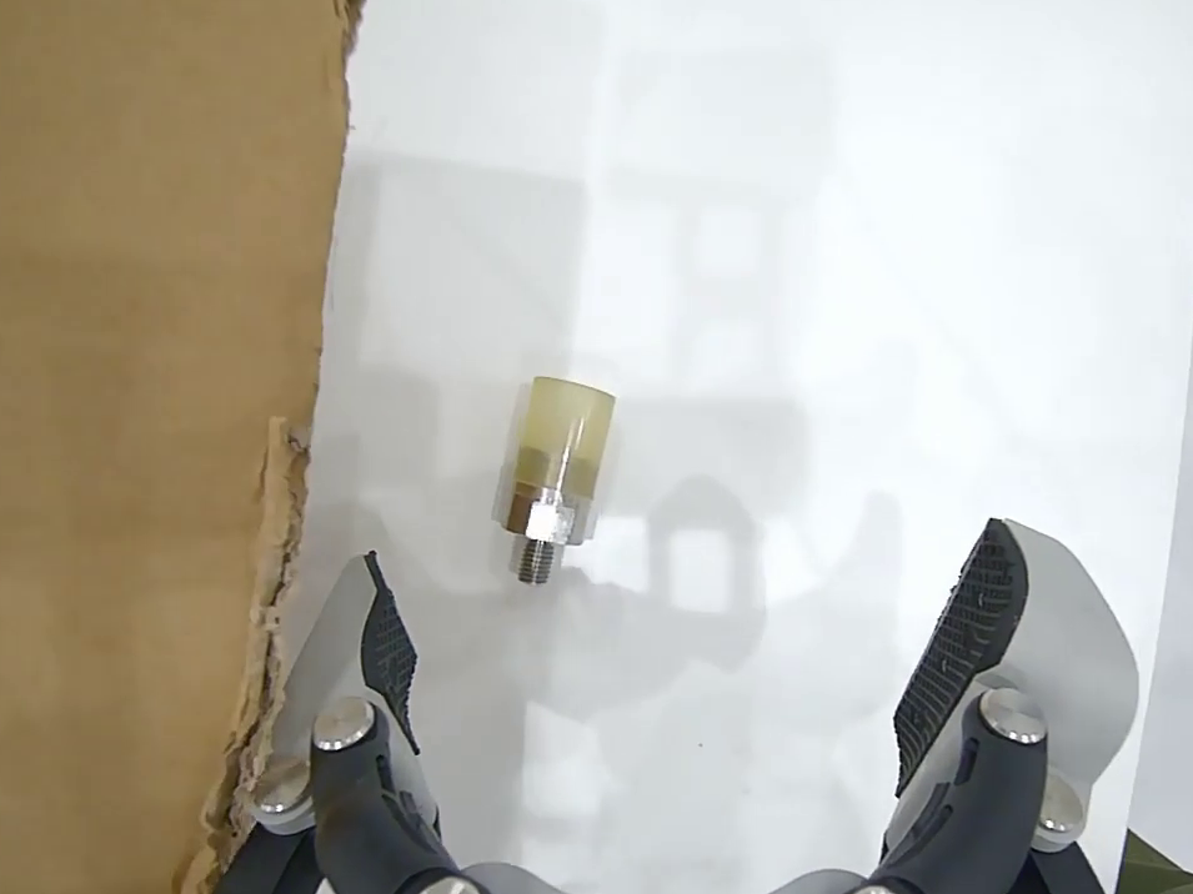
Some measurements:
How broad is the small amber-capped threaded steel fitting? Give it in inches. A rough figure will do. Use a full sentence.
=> A grasp on the small amber-capped threaded steel fitting requires a jaw opening of about 1 in.
